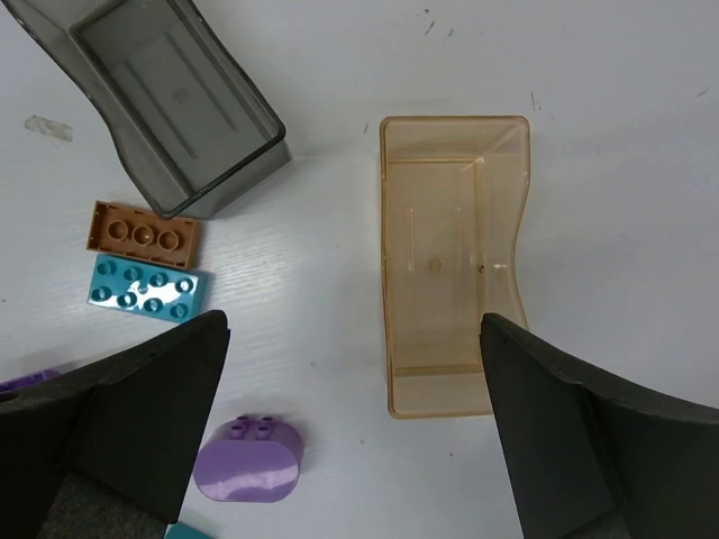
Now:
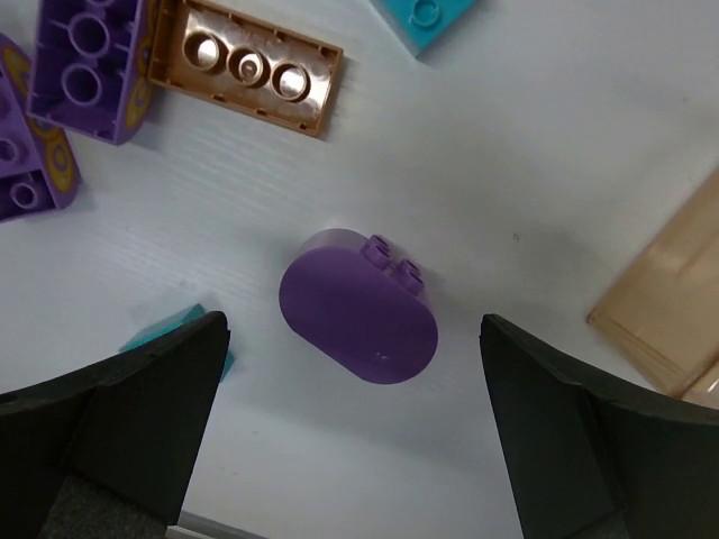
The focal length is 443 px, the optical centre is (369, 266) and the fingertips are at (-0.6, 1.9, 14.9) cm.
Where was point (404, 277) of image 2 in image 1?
[257, 433]
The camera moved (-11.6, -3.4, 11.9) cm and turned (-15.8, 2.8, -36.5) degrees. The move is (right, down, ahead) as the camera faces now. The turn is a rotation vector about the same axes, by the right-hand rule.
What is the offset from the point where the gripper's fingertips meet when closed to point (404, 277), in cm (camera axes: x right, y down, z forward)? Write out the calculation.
Same point in image 1: (257, 433)
Lens distortion: small
Corrected for the turn = (257, 433) rotated by (15.8, -2.8, 36.5) degrees = (201, 211)
Parallax in x = 201 − 404 = -203 px
Pixels from centre = 201 − 369 = -168 px
Depth = (focal length × move right − pixels from centre × move ahead) ÷ parallax = (443 × (-11.6) − (-168) × 11.9) ÷ (-203) = (-5138.8 − (-1999.2)) ÷ (-203) = -3139.6 ÷ (-203) = 15.5 cm
Right of the camera = (x − centre x) × depth ÷ focal length = (404 − 369) × 15.5 ÷ 443 = 1.2 cm
Down from the camera = (y − centre y) × depth ÷ focal length = (277 − 266) × 15.5 ÷ 443 = 0.4 cm
Offset = (right, down, depth) − fingertips = (1.2, 0.4, 15.5) − (-0.6, 1.9, 14.9) = (1.8, -1.5, 0.6) cm
Is that point where the fingertips would close? no
